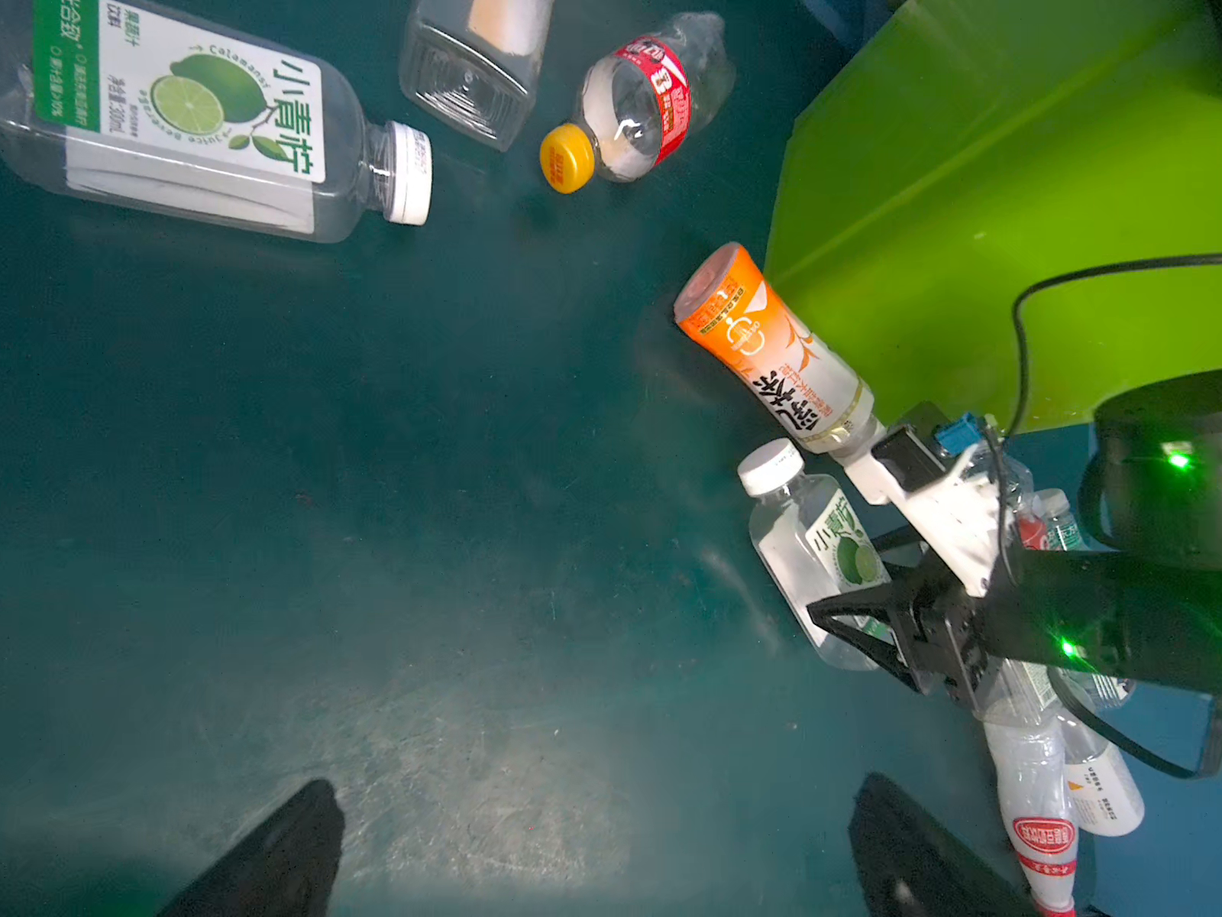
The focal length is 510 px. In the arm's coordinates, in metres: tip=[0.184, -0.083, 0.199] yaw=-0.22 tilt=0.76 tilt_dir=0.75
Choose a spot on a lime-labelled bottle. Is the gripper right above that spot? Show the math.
Lime-labelled bottle: pixel (140, 106)
Spot straight below the gripper: (413, 655)
Error right in the image ~ -0.115 m
Error up in the image ~ 0.202 m
Image right, in the arm's axes = (cos(yaw), sin(yaw)) = (cos(-0.22), sin(-0.22)) = (0.976, -0.218)
Image up, in the arm's axes = (-sin(yaw), cos(yaw)) = (0.218, 0.976)
Move = error right * image right + error up * image up = -0.115 * (0.976, -0.218) + 0.202 * (0.218, 0.976) = (-0.068, 0.222) m
New position = tip + move = (0.184, -0.083) + (-0.068, 0.222) = (0.116, 0.139) m
Distance to move = sqrt((-0.068)**2 + 0.222**2) = 0.232 m
Lined up (within 0.02 m)? 0.232 >= 0.02, so no
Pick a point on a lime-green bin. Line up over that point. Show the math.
Lime-green bin: pixel (1026, 141)
Spot straight below the gripper: (413, 655)
Error right in the image ~ 0.237 m
Error up in the image ~ 0.225 m
Image right, in the arm's axes = (cos(yaw), sin(yaw)) = (cos(-0.22), sin(-0.22)) = (0.976, -0.218)
Image up, in the arm's axes = (-sin(yaw), cos(yaw)) = (0.218, 0.976)
Move = error right * image right + error up * image up = 0.237 * (0.976, -0.218) + 0.225 * (0.218, 0.976) = (0.280, 0.168) m
New position = tip + move = (0.184, -0.083) + (0.280, 0.168) = (0.464, 0.085) m
Distance to move = sqrt(0.280**2 + 0.168**2) = 0.327 m
Lined up before moving (within 0.02 m)? 0.327 >= 0.02, so no
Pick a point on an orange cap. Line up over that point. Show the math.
Orange cap: pixel (567, 154)
Spot straight below the gripper: (413, 655)
Error right in the image ~ 0.064 m
Error up in the image ~ 0.253 m
Image right, in the arm's axes = (cos(yaw), sin(yaw)) = (cos(-0.22), sin(-0.22)) = (0.976, -0.218)
Image up, in the arm's axes = (-sin(yaw), cos(yaw)) = (0.218, 0.976)
Move = error right * image right + error up * image up = 0.064 * (0.976, -0.218) + 0.253 * (0.218, 0.976) = (0.118, 0.233) m
New position = tip + move = (0.184, -0.083) + (0.118, 0.233) = (0.302, 0.150) m
Distance to move = sqrt(0.118**2 + 0.233**2) = 0.261 m
Lined up before moving (within 0.02 m)? 0.261 >= 0.02, so no
